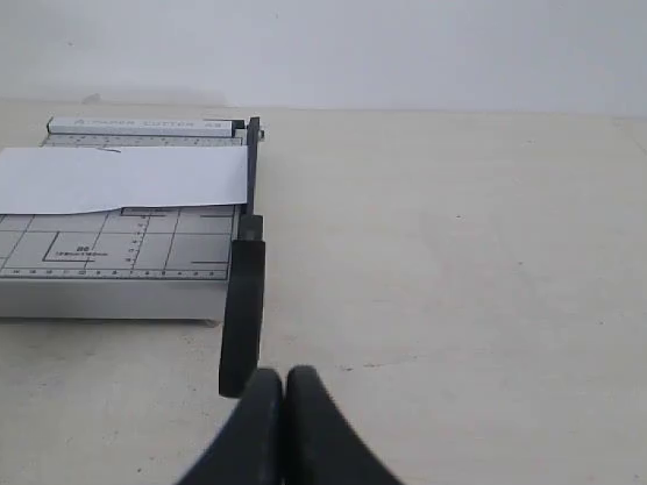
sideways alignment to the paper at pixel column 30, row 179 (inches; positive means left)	+8
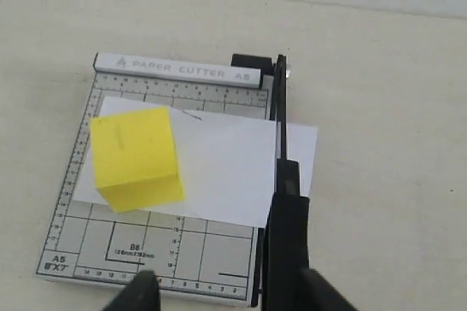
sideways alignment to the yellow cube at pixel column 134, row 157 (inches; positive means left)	+3
